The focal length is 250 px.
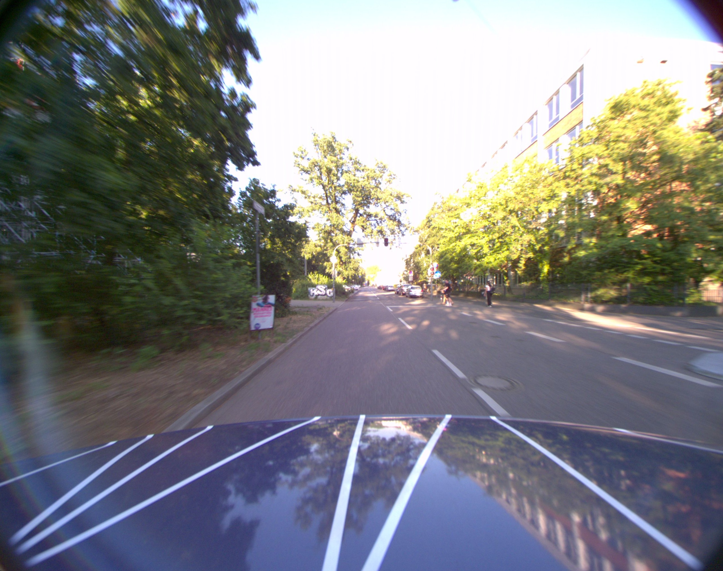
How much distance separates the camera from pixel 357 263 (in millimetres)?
33520

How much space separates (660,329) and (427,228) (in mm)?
27920

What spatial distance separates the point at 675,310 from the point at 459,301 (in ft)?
39.6

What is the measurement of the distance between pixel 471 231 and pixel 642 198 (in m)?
12.0

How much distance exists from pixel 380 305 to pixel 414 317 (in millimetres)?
7614

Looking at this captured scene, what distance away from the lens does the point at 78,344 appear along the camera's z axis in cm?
474

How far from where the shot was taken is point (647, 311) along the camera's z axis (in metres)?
11.7

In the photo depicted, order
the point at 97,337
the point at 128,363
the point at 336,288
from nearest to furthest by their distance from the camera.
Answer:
the point at 128,363 < the point at 97,337 < the point at 336,288

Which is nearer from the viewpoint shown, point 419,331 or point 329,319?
point 419,331

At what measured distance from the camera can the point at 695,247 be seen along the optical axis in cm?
1174

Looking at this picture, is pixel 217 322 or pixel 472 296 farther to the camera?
pixel 472 296

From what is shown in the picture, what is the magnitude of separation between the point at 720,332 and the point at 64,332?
59.8ft

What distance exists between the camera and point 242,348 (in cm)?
610

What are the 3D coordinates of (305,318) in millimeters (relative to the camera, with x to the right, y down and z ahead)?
(-2695, 1400, 11812)

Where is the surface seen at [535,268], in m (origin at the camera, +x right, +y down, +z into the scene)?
(11.80, -1.33, 17.31)

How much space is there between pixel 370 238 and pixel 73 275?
30.9m

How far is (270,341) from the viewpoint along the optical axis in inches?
254

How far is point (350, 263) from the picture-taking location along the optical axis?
35374mm

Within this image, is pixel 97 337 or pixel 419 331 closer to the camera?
pixel 97 337

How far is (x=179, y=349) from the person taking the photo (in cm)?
478

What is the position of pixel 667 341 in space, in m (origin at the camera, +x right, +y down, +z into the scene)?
(8.53, 1.49, 7.11)

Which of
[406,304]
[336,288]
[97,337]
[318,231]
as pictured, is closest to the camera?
[97,337]

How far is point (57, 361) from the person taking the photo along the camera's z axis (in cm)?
439
